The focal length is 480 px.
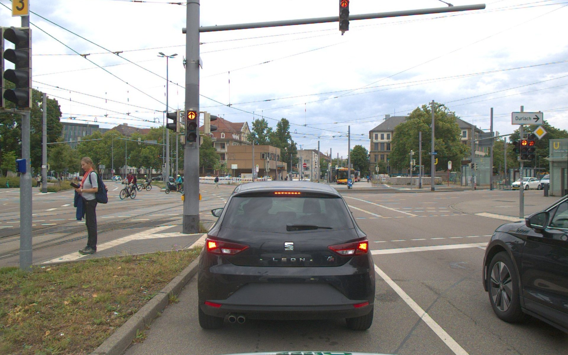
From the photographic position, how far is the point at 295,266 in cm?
416

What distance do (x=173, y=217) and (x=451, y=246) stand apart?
11.5m

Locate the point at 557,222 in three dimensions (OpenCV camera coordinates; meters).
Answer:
(2.61, 0.44, 4.63)

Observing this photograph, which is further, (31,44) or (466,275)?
(466,275)

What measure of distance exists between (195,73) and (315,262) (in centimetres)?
972

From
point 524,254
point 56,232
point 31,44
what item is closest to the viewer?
point 524,254

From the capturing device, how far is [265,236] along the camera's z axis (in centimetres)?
421

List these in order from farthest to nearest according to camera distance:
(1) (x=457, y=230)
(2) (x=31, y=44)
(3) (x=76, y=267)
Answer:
(1) (x=457, y=230) → (3) (x=76, y=267) → (2) (x=31, y=44)

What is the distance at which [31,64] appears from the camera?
663 cm

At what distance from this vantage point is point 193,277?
701 centimetres

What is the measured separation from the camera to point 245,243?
4.21 m

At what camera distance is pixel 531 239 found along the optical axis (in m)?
4.89

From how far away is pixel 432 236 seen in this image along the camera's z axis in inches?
518

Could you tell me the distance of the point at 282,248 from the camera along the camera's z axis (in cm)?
417

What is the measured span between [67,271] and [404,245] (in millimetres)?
7318

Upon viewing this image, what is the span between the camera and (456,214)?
21915 millimetres

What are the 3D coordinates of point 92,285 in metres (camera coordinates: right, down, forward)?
(-2.56, 1.37, 6.23)

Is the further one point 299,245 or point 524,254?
point 524,254

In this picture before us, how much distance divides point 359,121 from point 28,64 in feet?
103

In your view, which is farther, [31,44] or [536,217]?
[31,44]

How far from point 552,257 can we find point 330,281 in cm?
213

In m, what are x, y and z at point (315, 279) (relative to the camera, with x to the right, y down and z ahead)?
(0.23, 0.87, 4.16)

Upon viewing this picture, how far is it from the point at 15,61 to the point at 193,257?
13.5 ft
